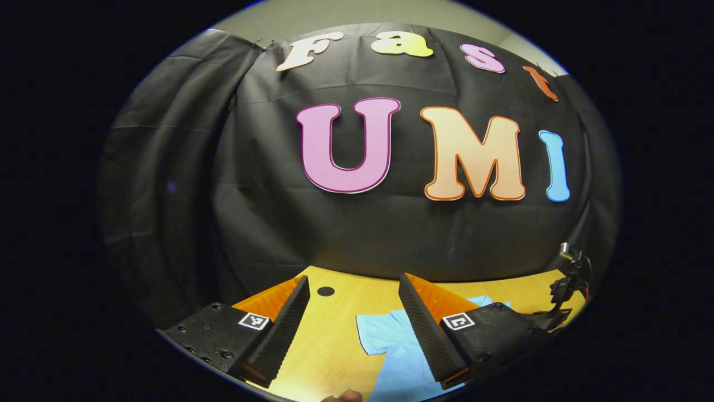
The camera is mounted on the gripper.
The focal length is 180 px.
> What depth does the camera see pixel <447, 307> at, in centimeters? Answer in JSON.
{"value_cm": 8.2}
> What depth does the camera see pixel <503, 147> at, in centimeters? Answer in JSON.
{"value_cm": 35.2}
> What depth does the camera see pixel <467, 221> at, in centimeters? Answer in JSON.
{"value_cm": 42.6}
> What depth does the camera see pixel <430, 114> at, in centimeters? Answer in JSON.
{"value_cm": 39.8}
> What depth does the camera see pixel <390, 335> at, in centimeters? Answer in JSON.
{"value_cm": 27.8}
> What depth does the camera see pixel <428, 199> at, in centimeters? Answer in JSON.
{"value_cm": 44.4}
